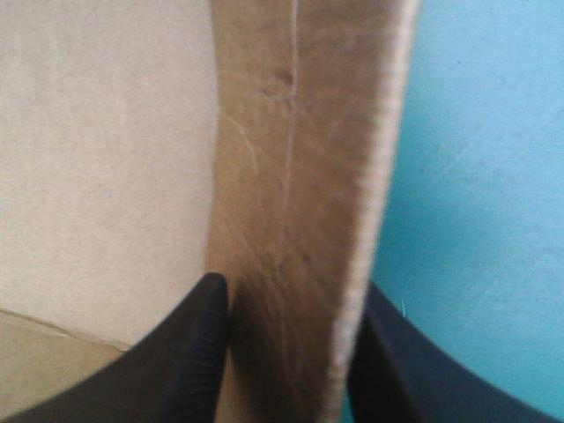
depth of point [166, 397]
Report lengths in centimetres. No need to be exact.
It's about 6 cm away.

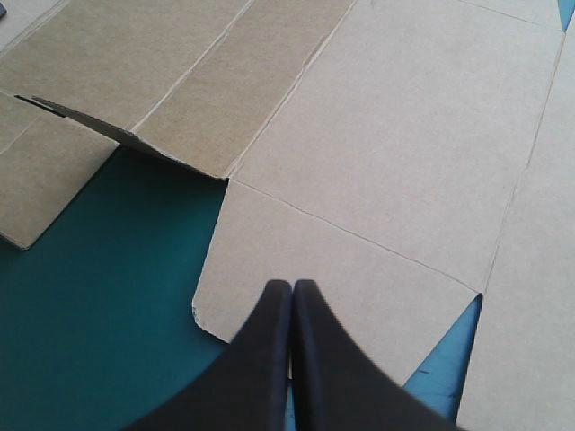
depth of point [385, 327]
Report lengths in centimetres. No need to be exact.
It's about 26 cm away.

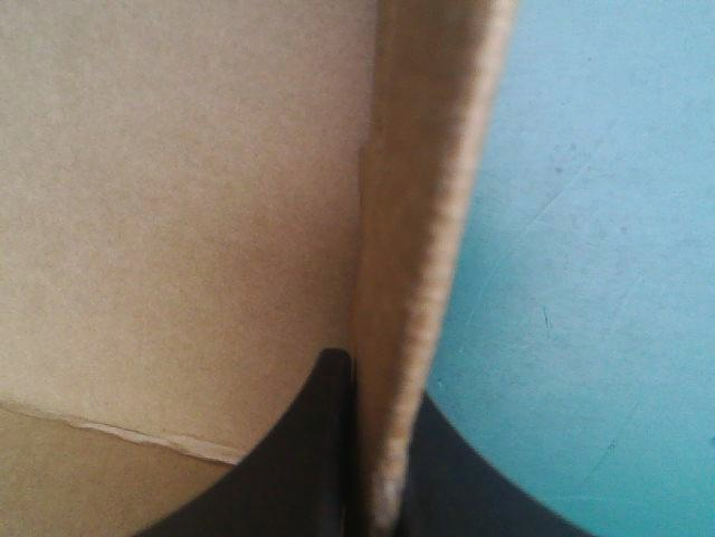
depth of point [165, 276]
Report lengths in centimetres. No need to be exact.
It's about 22 cm away.

